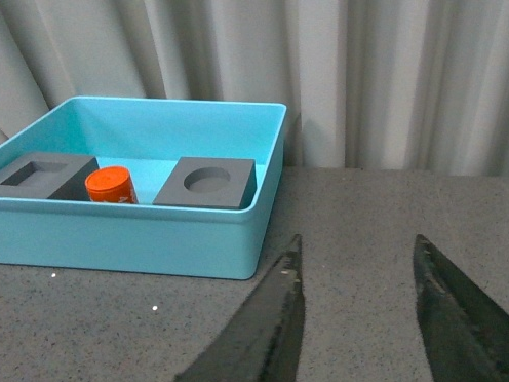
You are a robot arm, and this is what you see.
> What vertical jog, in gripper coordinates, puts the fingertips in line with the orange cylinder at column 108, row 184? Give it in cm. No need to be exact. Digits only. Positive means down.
18
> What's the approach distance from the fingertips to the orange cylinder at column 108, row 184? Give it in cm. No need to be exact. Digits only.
29
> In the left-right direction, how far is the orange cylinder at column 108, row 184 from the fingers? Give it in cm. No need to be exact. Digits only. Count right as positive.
-23
